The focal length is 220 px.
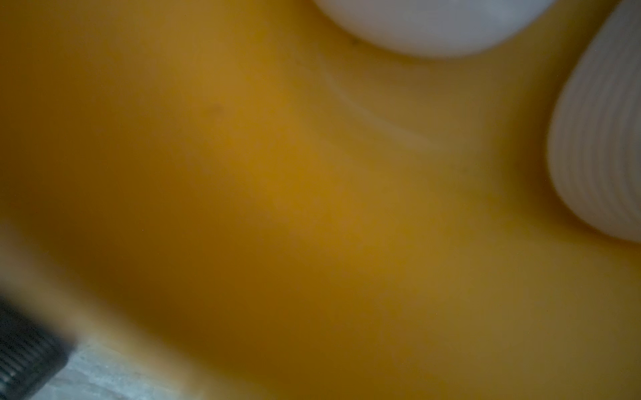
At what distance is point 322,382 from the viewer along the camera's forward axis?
60mm

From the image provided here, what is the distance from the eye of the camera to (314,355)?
0.07m

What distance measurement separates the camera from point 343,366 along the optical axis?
72 mm

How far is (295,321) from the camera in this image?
7.6cm

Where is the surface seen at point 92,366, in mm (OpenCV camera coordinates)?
(-127, 93, 130)

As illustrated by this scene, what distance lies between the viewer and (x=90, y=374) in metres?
0.13

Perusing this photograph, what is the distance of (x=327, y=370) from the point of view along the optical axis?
0.208 ft

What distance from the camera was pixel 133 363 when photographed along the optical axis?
126 millimetres

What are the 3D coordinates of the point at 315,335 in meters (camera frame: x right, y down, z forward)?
(0.001, 0.043, 0.074)

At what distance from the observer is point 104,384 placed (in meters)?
0.14

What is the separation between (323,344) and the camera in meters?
0.07

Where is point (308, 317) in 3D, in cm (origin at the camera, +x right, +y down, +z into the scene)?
(-0.1, 3.9, 7.6)
